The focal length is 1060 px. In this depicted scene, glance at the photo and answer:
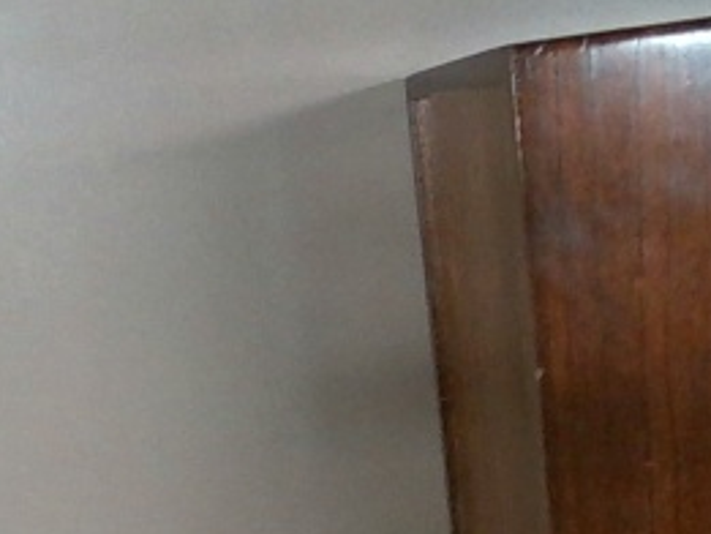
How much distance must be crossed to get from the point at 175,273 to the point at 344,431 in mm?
130

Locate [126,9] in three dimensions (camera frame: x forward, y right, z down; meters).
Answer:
(0.556, -0.121, -0.136)

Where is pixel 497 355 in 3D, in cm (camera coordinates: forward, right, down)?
(44.8, 5.7, 3.7)

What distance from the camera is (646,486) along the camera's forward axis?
15.44 inches

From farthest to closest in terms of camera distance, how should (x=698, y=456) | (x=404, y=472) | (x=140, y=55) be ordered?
(x=404, y=472) > (x=140, y=55) > (x=698, y=456)

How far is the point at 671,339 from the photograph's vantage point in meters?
0.387

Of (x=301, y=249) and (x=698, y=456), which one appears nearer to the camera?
(x=698, y=456)

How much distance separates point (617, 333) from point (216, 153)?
26.3 centimetres

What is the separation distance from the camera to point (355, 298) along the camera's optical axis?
588mm

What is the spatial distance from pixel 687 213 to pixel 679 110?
1.39 inches

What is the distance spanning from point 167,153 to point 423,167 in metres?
0.137

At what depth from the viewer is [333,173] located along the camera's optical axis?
579mm

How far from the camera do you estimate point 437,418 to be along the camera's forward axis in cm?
60.2

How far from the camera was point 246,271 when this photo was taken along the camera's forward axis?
1.901 ft

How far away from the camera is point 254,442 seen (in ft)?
1.939

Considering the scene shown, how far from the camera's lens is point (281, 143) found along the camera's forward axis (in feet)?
1.881

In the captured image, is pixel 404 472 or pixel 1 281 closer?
pixel 1 281

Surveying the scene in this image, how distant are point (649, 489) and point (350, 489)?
23.9cm

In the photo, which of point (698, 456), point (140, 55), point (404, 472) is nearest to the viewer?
point (698, 456)

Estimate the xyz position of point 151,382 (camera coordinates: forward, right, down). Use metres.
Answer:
(0.580, -0.115, 0.065)

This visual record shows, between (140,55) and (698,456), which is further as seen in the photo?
(140,55)

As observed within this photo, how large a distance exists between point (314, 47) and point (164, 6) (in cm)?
8.2

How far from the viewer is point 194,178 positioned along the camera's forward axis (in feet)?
1.871
